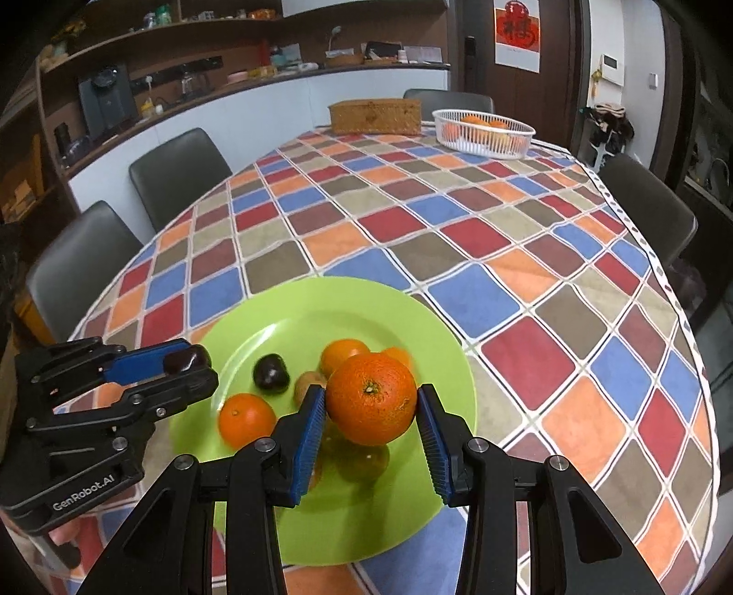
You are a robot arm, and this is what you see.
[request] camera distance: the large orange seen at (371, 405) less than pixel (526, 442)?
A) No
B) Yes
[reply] B
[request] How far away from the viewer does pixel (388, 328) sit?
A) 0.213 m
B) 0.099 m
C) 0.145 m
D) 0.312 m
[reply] A
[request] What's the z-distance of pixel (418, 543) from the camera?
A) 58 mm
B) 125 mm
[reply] B
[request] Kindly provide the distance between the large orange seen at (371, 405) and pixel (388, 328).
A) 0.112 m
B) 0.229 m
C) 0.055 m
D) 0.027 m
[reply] A
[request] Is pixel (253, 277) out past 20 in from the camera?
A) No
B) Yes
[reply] A
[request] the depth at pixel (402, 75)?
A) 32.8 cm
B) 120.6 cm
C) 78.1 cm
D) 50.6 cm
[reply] B
